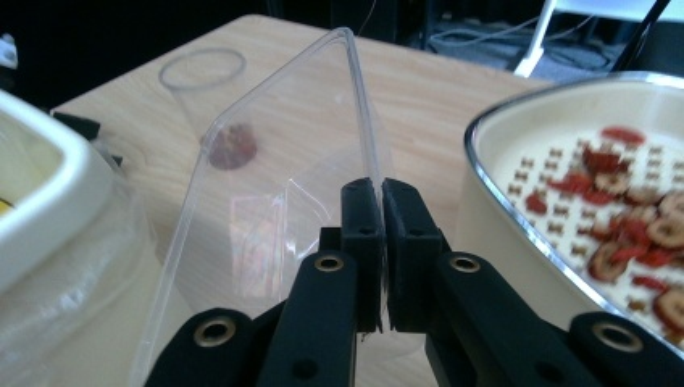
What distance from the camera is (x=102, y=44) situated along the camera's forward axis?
1.072 m

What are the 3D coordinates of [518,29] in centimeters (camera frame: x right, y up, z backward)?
(93.8, 86.6, -184.4)

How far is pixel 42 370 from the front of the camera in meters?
0.136

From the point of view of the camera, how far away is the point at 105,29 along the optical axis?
3.494ft

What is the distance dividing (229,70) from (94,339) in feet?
0.779

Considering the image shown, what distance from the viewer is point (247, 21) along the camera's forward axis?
0.604 metres

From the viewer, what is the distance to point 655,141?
0.589 ft

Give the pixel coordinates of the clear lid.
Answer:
[276,162]

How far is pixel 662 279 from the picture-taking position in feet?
0.412

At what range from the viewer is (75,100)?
44.9cm

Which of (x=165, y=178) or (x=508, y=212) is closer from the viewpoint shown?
(x=508, y=212)

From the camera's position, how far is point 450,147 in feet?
1.143

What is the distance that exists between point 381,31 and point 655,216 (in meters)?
1.553

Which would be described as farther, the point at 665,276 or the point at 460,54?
the point at 460,54

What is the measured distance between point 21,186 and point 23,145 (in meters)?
0.042

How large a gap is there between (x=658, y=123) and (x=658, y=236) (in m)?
0.084

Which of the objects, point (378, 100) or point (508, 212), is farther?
point (378, 100)

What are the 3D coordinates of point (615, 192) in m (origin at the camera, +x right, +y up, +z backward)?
(0.120, 0.000, -0.153)
